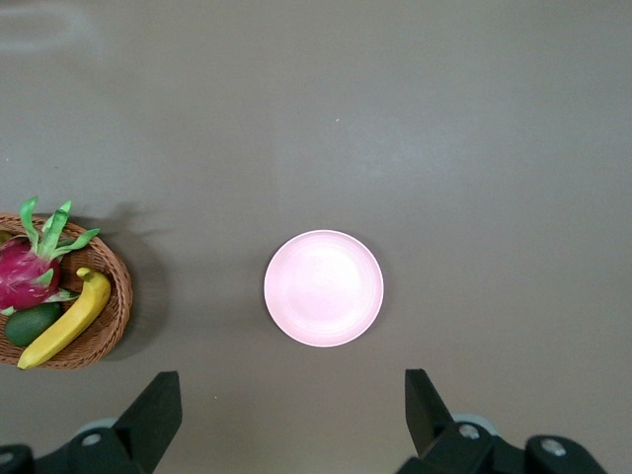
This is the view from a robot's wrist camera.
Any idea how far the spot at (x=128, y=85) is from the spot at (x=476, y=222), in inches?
24.4 inches.

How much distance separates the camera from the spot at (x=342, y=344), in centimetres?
66.0 centimetres.

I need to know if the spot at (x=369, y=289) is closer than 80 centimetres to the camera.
Yes.

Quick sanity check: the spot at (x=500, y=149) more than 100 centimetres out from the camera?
No.

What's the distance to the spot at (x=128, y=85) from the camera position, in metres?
0.627 metres.

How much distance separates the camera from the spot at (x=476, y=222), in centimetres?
63.4 centimetres.

